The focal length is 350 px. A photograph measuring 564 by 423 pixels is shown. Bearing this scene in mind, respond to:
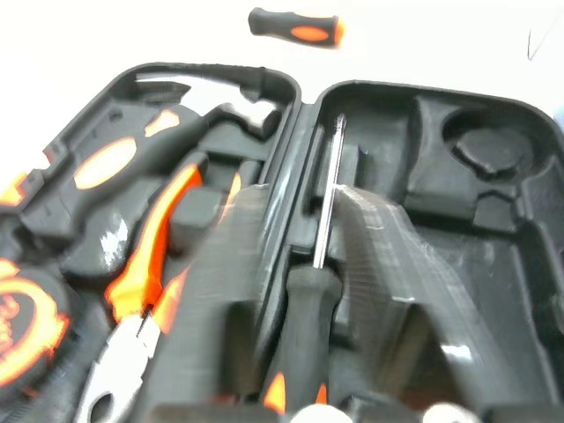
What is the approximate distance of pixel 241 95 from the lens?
0.745 feet

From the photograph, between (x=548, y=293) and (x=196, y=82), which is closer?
(x=548, y=293)

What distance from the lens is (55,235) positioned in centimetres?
16.4

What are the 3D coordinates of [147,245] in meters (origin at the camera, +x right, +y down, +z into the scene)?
(-0.063, 0.016, 0.161)

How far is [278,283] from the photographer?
148 mm

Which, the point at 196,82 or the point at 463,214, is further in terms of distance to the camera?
the point at 196,82

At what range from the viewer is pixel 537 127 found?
7.52 inches

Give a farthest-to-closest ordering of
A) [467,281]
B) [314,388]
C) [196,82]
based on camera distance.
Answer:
1. [196,82]
2. [467,281]
3. [314,388]

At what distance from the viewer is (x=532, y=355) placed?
0.472ft

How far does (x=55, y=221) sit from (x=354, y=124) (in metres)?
0.177

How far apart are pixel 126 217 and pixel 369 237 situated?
0.466 feet

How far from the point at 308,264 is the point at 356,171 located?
0.065 meters

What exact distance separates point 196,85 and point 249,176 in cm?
8.9

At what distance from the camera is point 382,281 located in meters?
0.061

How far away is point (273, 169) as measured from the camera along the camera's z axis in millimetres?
182

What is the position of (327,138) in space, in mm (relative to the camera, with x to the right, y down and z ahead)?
(27, -43, 209)

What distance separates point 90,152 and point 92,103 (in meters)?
0.044

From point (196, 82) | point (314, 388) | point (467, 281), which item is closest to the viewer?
point (314, 388)

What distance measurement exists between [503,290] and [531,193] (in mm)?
52

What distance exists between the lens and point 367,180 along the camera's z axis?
0.652 feet

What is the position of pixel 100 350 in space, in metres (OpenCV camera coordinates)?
(-0.073, 0.056, 0.137)

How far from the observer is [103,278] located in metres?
0.155
